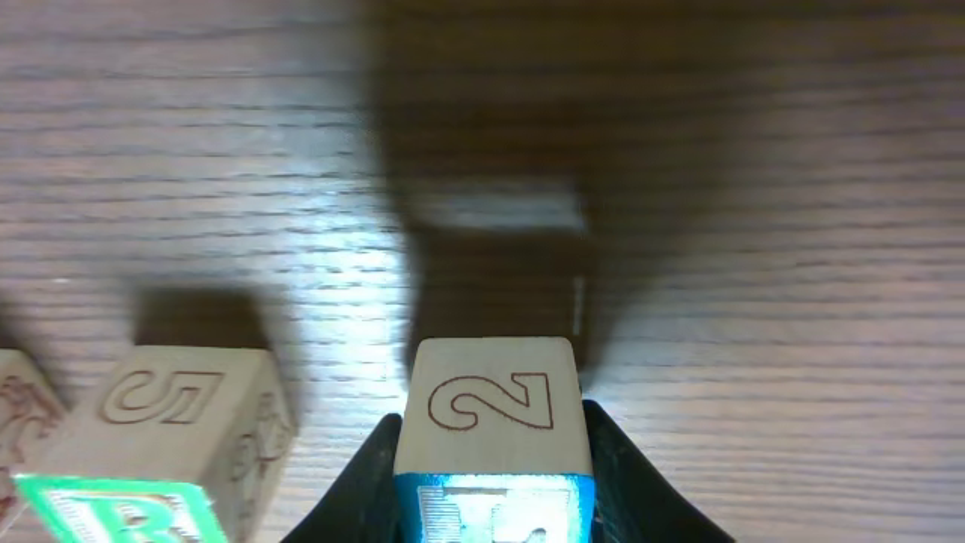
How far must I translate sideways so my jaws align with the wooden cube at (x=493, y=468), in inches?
Right 0.1 in.
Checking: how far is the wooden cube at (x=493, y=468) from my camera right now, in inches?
2.8 in.
